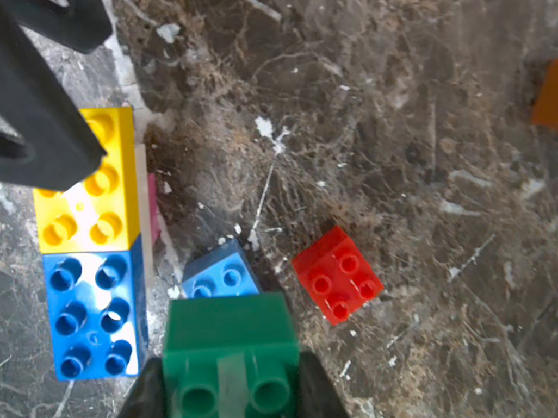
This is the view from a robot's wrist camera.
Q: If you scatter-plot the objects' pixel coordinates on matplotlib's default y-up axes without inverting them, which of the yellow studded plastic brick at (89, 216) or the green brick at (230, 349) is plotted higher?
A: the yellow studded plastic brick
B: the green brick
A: B: the green brick
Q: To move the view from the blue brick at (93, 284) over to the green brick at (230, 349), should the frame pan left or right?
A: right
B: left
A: A: right
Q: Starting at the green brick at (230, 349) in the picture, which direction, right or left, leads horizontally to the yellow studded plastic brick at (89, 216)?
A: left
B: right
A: A: left
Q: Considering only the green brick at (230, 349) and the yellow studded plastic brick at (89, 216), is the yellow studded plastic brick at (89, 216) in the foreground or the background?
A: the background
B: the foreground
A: A: the background
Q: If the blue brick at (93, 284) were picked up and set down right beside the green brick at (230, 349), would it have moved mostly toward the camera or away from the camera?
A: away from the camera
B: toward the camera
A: B: toward the camera
